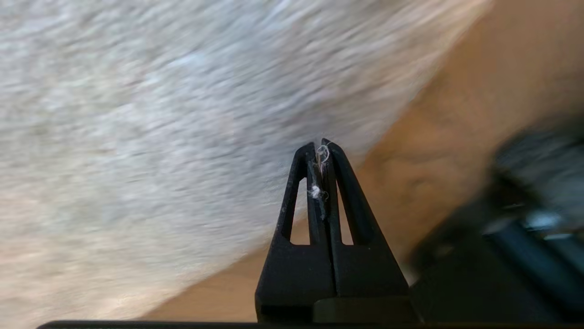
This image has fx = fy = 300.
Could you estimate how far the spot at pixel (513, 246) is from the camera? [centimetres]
~30.3 centimetres
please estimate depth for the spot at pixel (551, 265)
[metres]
~0.279 metres
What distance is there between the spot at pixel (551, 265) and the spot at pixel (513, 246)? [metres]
~0.032 metres
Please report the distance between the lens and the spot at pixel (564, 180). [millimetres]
~249 millimetres
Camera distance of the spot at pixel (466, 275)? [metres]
~0.323 metres
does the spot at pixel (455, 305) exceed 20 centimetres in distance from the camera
Yes
